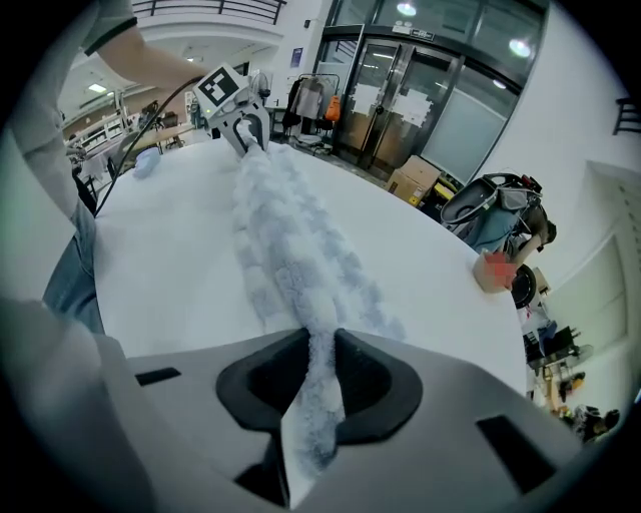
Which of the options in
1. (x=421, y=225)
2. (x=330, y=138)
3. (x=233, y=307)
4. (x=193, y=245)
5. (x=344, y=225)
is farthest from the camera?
(x=330, y=138)

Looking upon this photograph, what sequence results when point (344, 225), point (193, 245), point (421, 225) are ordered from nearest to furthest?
1. point (193, 245)
2. point (344, 225)
3. point (421, 225)

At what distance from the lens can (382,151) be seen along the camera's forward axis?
2.348 metres

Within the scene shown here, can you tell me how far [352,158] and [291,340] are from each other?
3.400 m

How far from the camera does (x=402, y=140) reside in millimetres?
2028

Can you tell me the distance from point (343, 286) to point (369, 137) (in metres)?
3.209

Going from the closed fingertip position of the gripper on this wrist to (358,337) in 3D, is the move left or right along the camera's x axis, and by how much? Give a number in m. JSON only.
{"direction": "right", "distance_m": 0.029}

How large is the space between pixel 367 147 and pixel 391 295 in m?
3.185

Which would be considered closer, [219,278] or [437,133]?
[219,278]

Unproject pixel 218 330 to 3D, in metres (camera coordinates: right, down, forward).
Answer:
(-0.091, 0.066, 0.108)

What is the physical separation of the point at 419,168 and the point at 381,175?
92.5 cm

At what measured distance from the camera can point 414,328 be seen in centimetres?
14.6

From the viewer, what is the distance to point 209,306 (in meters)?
0.118

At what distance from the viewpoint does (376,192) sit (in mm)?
373

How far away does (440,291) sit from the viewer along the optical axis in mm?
203

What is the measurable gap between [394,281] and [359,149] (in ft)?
10.572

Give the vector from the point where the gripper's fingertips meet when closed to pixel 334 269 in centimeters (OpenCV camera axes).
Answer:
(1.7, -3.9, 3.9)

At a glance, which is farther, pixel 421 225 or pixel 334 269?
pixel 421 225

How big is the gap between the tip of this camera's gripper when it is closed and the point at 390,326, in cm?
7.6

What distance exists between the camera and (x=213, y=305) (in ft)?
0.393

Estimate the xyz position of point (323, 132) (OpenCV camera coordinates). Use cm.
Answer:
(-0.9, -274.8, 286.9)

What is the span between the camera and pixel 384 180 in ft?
8.612

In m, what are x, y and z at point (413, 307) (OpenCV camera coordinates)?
(0.111, 0.065, 0.166)

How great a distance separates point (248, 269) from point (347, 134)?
343.0 centimetres

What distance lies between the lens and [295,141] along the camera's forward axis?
112.93 inches

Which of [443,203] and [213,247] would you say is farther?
[443,203]
